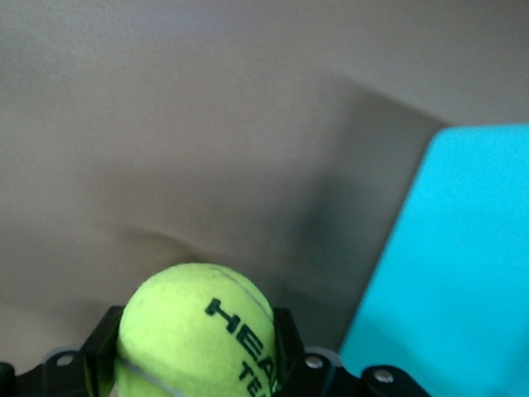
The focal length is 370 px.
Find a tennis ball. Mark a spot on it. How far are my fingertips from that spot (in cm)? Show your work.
Where the fingertips would meet: at (202, 325), depth ≈ 16.4 cm
Tennis ball: at (197, 357), depth ≈ 11.6 cm
Ahead = object depth − fingertip depth = 11.6 − 16.4 = -4.8 cm
Right of the fingertips ≈ 0.2 cm
Down from the fingertips ≈ -0.7 cm
Total distance = √(ahead² + right² + down²) = √((-4.8)² + 0.2² + (-0.7)²) = 4.9 cm
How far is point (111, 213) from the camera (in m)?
0.166
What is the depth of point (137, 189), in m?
0.167
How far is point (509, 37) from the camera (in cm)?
18.9
